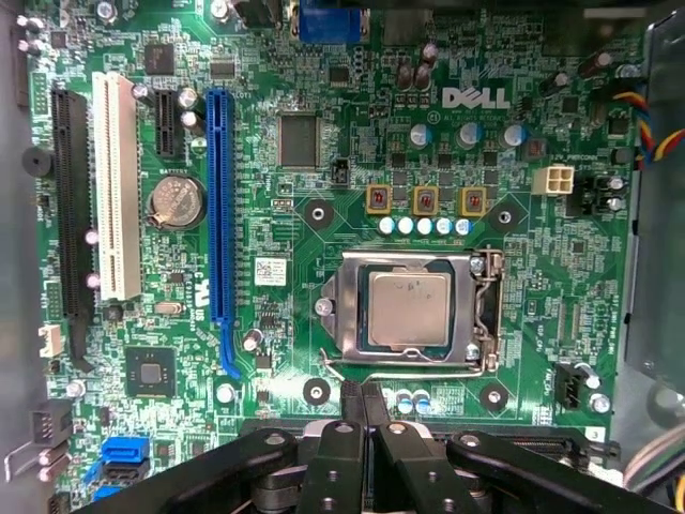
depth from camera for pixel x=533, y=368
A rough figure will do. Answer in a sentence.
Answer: The distance between the lens and pixel x=533, y=368 is 7 inches.
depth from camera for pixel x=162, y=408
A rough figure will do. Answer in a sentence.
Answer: The distance between the lens and pixel x=162, y=408 is 7 inches.
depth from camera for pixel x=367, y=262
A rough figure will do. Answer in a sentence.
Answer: The distance between the lens and pixel x=367, y=262 is 7 inches.
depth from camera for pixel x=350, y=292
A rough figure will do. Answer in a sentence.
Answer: The distance between the lens and pixel x=350, y=292 is 7 inches.
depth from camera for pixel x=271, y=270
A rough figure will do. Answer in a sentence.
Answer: The distance between the lens and pixel x=271, y=270 is 7 inches.
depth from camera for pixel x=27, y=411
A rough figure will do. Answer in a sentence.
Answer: The distance between the lens and pixel x=27, y=411 is 7 inches.
